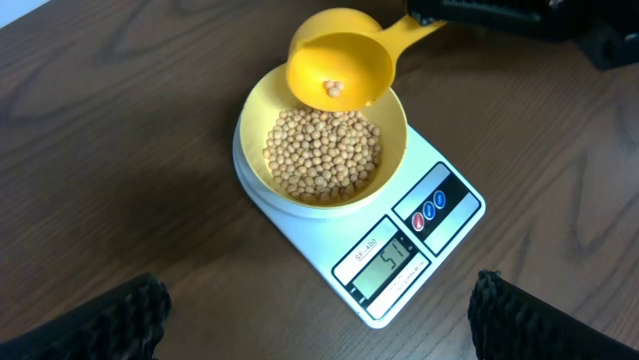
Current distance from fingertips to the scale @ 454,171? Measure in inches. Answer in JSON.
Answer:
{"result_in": 9.5}
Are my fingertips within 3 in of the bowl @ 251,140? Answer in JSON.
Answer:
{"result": false}
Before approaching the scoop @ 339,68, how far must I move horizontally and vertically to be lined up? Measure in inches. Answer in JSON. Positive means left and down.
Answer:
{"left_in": -0.5, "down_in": -1.8}
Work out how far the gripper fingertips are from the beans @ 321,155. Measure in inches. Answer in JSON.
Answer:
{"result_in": 7.2}
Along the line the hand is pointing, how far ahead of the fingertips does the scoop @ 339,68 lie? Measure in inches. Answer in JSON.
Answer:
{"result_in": 5.8}
